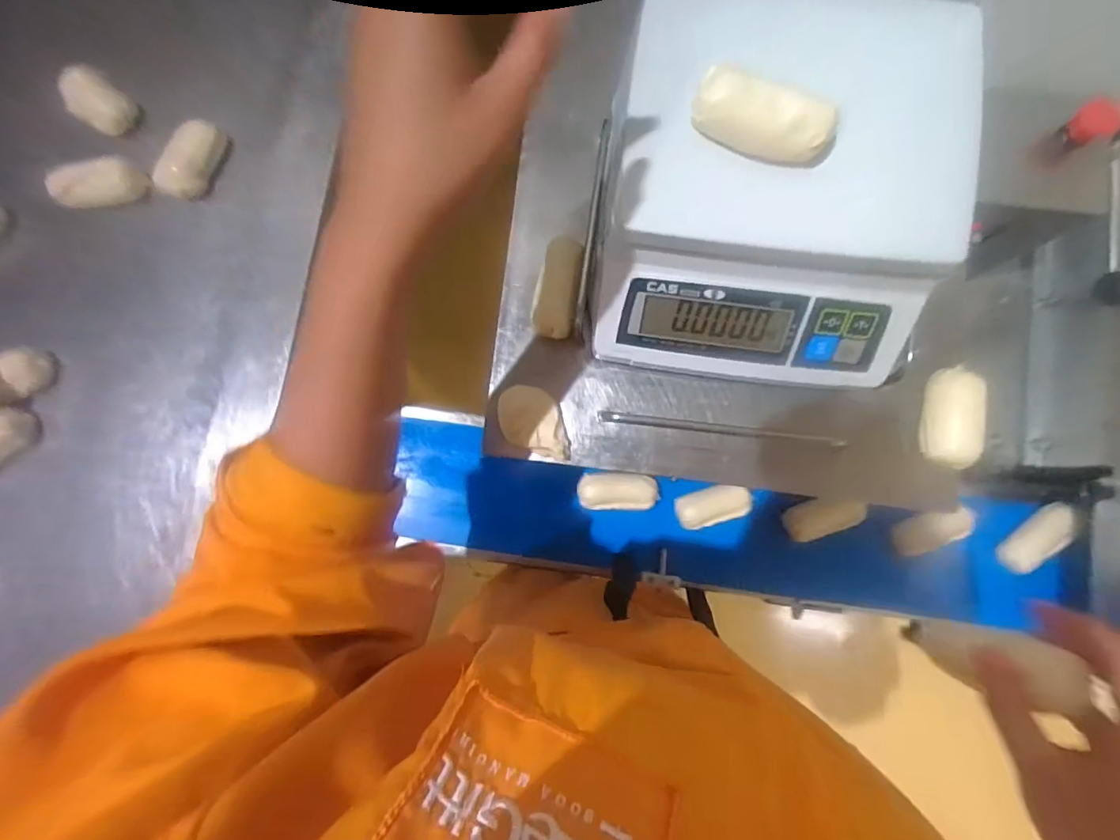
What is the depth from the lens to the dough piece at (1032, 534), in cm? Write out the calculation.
Edges: (1003, 566), (1074, 509)
True span across the view ≈ 11.1 cm
Apparent span = √((1074 - 1003)² + (566 - 509)²) = 91 px
Focal length ≈ 500 px
Depth = focal length · true span / apparent span = 500 · 11.1 / 91 = 61.0 cm
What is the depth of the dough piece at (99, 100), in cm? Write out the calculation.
Edges: (62, 69), (133, 130)
True span across the view ≈ 9.9 cm
Apparent span = √((133 - 62)² + (130 - 69)²) = 94 px
Depth = focal length · true span / apparent span = 500 · 9.9 / 94 = 52.7 cm
